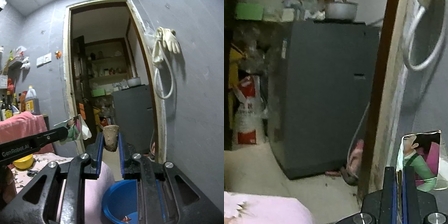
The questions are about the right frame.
> depth from camera for the open doorway located at (305, 50)
106.1 centimeters
> What is the true 3D distance from the point at (259, 57) to the point at (347, 141)?
85.7 centimeters
> Range to the point at (259, 57)?
154.2 centimeters
